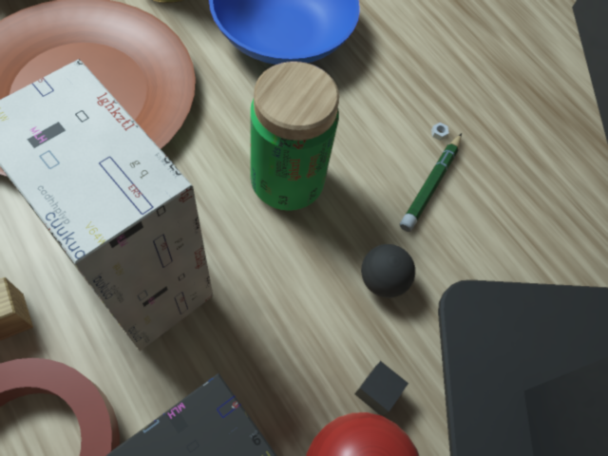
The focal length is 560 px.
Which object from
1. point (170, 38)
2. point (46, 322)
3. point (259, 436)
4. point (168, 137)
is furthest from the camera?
point (170, 38)

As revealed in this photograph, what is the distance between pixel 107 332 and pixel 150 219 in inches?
6.51

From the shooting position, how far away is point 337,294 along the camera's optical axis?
423mm

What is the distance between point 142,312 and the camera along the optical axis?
0.341 m

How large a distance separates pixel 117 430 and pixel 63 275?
12.2 centimetres

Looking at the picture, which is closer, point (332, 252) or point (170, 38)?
point (332, 252)

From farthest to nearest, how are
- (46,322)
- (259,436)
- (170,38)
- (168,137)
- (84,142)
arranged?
1. (170,38)
2. (168,137)
3. (46,322)
4. (84,142)
5. (259,436)

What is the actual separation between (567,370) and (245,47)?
0.358 m

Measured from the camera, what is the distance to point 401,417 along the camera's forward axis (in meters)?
0.387

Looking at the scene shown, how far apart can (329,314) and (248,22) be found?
294 millimetres

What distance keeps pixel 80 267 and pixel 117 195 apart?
37mm

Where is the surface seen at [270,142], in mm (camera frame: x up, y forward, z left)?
(56, 369, 22)

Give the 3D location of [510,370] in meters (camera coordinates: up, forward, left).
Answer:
(-0.101, 0.398, -0.147)

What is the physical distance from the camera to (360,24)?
0.548m

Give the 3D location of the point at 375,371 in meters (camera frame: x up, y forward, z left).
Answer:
(-0.097, 0.375, -0.048)

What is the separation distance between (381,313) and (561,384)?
5.11 inches

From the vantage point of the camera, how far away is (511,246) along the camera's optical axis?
0.453m

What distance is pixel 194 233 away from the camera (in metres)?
0.310

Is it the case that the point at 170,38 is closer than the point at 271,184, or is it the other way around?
the point at 271,184

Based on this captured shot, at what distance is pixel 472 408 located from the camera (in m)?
0.384

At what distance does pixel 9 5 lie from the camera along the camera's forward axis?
1.709 feet

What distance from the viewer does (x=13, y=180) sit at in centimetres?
26.2

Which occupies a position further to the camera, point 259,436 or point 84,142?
point 84,142
